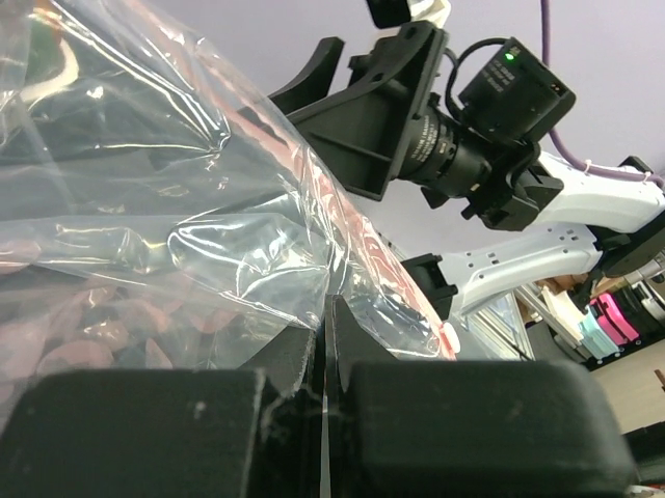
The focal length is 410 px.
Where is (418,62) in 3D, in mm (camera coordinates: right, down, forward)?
(46, -103, 222)

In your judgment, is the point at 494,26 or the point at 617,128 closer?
the point at 494,26

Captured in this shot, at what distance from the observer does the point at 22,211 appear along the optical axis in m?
0.158

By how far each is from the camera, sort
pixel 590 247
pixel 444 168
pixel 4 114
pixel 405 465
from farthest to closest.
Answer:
pixel 590 247 → pixel 444 168 → pixel 4 114 → pixel 405 465

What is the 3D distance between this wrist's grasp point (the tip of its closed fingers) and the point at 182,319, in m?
0.064

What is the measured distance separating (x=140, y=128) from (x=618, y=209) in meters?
0.455

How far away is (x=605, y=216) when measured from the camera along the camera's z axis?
0.428 m

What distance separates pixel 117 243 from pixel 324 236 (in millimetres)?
90

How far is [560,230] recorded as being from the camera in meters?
0.500

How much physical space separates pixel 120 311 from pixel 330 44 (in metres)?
0.225

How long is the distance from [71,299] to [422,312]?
15.2 centimetres

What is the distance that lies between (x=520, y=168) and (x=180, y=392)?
339 millimetres

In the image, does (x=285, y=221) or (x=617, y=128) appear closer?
(x=285, y=221)

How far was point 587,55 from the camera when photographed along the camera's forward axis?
1.986ft

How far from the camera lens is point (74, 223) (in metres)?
0.165

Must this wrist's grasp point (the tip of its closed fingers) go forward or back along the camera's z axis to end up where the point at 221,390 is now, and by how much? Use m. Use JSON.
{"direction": "back", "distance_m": 0.116}

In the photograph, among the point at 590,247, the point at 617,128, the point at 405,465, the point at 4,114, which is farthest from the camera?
the point at 617,128

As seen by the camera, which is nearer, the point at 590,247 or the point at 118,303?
the point at 118,303

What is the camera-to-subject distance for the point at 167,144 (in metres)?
0.188

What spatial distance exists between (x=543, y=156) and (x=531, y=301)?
1.075m

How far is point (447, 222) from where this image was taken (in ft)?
2.672

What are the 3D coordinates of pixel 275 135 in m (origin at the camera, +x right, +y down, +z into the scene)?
(-0.029, -0.058, 0.203)

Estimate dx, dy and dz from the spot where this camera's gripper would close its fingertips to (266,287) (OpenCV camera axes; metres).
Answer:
(-0.026, -0.002, 0.030)

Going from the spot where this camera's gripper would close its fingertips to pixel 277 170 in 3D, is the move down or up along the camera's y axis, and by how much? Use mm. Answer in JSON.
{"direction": "up", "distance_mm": 58}

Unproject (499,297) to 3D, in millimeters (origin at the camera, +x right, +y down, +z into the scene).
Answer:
(226, 63, 554)

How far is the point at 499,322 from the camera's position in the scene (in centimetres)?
100.8

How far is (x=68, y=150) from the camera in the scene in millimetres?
171
